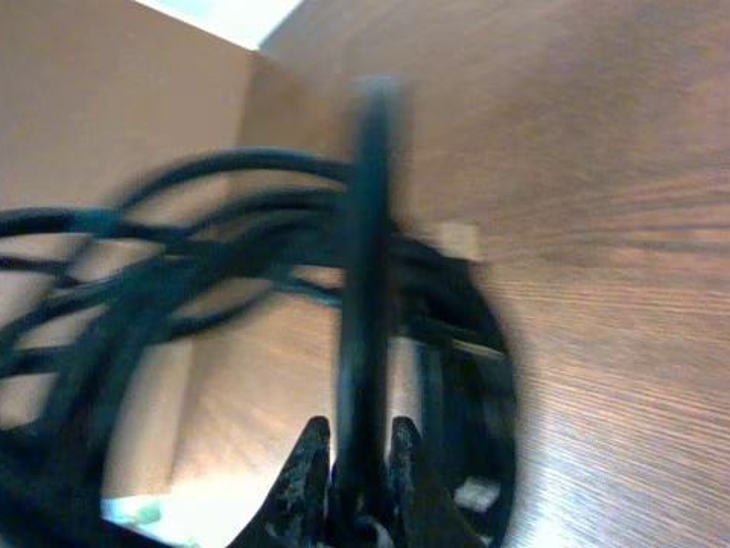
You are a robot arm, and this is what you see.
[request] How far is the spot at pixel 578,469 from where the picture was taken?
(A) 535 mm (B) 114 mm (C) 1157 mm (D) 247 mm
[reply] D
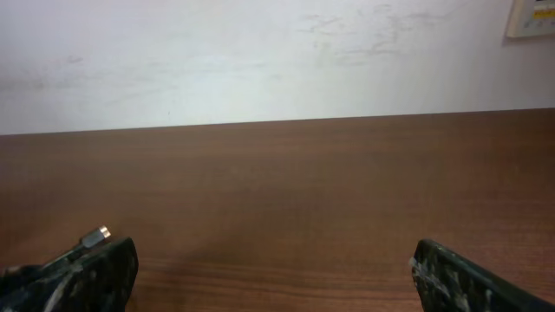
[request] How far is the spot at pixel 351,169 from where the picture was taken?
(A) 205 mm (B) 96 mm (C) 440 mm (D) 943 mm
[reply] C
